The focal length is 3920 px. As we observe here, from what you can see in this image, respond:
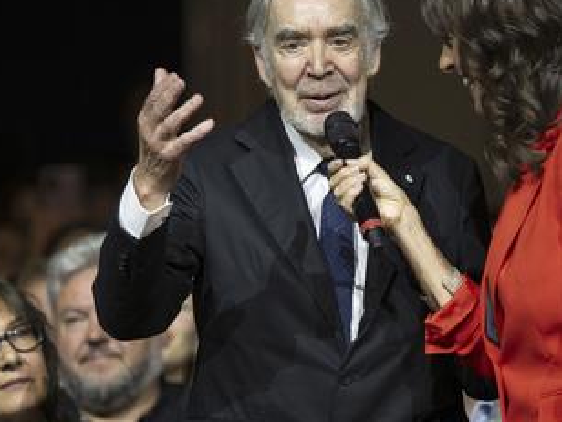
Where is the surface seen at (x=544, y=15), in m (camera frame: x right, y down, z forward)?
(0.41, -0.30, 6.04)

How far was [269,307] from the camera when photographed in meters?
6.65

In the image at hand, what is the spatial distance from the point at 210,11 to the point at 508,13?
252 inches

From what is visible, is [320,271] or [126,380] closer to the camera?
[320,271]

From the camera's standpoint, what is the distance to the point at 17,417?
857 cm

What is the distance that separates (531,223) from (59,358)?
125 inches

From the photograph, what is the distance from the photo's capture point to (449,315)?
6.38 m

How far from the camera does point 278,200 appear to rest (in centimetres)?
679

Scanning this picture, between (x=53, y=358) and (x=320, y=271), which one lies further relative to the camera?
(x=53, y=358)

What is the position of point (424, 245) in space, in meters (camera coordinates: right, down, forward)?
(0.23, 0.06, 6.41)

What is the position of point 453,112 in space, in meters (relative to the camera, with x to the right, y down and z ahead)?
(0.52, -0.29, 11.71)

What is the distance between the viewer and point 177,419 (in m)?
9.75

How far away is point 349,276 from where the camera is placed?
6.73 meters

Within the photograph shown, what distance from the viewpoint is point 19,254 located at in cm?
1362

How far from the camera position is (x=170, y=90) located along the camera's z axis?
20.7 ft

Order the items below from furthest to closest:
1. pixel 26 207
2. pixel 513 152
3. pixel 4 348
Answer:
pixel 26 207
pixel 4 348
pixel 513 152

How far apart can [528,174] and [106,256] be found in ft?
2.54

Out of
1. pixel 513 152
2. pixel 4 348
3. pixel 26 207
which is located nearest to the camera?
pixel 513 152

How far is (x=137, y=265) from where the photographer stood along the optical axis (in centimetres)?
646

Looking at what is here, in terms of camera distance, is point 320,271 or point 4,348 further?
point 4,348

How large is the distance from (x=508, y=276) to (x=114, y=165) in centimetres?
907

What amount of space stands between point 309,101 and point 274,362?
18.5 inches

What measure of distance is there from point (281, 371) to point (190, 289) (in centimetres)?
25
